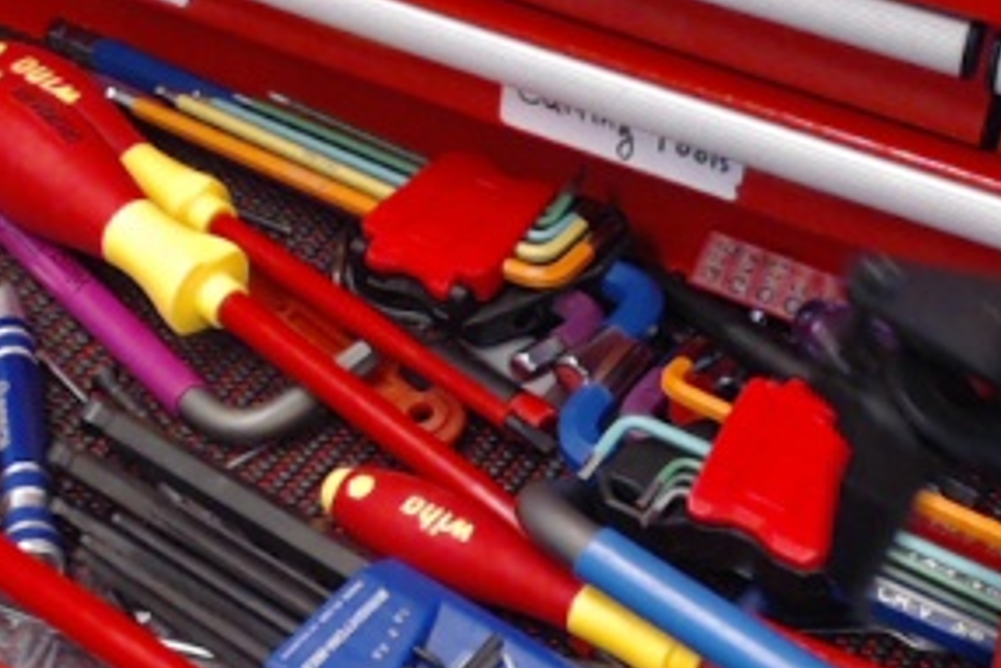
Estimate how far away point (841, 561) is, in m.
0.389
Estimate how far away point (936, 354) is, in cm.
36.3
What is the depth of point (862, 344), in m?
0.365
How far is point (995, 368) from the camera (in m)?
0.348
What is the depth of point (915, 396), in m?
0.360
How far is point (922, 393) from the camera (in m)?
0.361
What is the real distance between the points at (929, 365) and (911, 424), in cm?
1.1
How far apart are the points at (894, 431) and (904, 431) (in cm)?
0.2
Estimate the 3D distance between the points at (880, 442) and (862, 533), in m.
0.024
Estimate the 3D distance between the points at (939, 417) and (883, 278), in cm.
2.7
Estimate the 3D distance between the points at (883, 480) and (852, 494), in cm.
0.8
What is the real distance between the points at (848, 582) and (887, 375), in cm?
4.7
